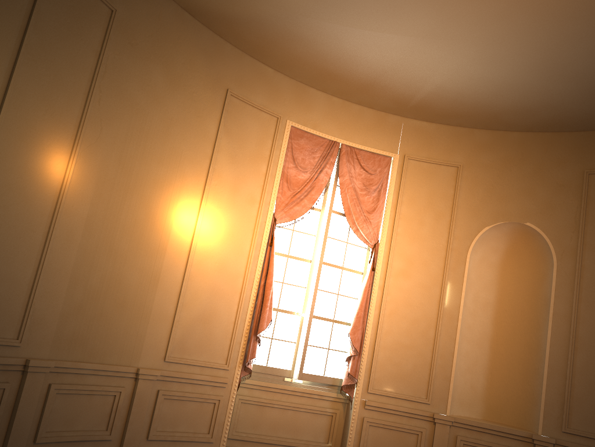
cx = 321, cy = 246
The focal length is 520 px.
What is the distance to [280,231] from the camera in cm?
592

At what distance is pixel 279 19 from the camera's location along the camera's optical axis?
4.85 meters

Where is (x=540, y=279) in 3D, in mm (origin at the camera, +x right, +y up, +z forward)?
(2534, -366, 5953)

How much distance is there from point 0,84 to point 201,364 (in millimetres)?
2928

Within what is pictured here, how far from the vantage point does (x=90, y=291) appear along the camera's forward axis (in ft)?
14.1

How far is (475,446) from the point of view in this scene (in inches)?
216

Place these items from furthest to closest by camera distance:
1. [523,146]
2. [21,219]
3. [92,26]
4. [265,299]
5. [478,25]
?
[523,146], [265,299], [478,25], [92,26], [21,219]

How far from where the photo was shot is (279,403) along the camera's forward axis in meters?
5.64

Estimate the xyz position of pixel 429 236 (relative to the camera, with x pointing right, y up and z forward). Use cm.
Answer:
(127, 13, 605)

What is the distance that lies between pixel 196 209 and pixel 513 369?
398cm

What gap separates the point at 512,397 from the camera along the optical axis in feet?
19.2

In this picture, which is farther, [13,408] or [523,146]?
[523,146]

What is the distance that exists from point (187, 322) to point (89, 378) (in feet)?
3.35

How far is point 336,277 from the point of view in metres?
6.00

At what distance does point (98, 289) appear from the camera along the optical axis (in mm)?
4348

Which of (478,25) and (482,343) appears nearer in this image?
(478,25)

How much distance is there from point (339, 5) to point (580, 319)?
3.94m

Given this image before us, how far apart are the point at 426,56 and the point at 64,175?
3.43m

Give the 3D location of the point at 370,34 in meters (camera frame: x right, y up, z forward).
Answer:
(0.46, 1.99, 4.83)

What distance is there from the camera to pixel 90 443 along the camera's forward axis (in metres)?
4.34

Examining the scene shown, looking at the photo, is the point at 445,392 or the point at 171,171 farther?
the point at 445,392

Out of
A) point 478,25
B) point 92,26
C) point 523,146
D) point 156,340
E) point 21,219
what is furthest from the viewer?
point 523,146

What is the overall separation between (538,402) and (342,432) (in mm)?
2159
